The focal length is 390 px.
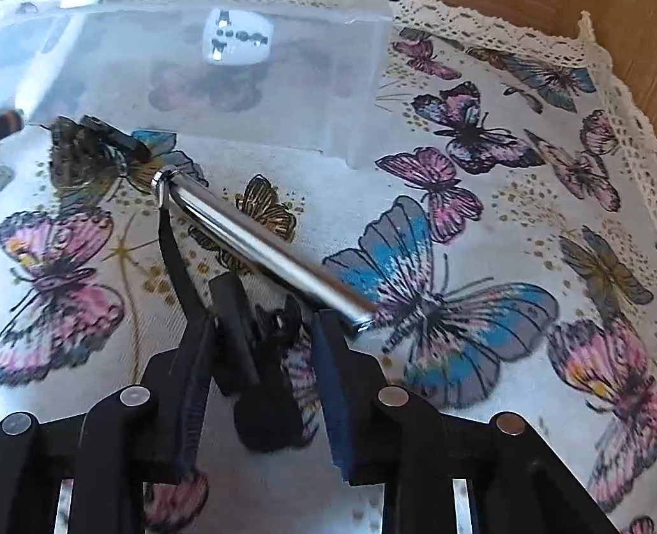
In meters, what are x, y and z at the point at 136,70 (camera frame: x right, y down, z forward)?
(-0.082, -0.086, 0.142)

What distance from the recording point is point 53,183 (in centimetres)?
15.2

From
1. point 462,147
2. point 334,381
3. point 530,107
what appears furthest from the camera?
point 530,107

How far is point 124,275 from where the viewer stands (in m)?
0.134

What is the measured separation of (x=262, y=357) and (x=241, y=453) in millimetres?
32

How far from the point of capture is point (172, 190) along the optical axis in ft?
0.485

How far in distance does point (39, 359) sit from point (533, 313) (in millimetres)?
180

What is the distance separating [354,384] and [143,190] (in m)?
0.127

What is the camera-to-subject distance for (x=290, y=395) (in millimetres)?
122

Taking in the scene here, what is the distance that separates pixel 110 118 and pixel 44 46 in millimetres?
53

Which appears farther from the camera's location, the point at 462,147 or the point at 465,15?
the point at 465,15

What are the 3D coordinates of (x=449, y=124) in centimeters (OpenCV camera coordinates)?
(7.1, -7.8, 20.7)

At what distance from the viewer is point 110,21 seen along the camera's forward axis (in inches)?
4.66

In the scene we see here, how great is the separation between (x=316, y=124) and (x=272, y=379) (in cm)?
10.9

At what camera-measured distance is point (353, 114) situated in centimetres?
16.0

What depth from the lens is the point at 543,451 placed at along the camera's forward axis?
0.066 metres

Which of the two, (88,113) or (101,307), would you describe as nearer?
(101,307)

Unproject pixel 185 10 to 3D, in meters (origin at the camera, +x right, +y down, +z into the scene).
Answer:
(-0.050, -0.095, 0.117)

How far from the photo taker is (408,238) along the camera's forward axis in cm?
16.1

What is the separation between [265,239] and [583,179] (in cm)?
19.8

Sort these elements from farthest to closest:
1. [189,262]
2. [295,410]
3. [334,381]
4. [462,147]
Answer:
1. [462,147]
2. [189,262]
3. [295,410]
4. [334,381]

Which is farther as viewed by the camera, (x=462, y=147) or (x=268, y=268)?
(x=462, y=147)

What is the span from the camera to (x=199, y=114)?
165mm
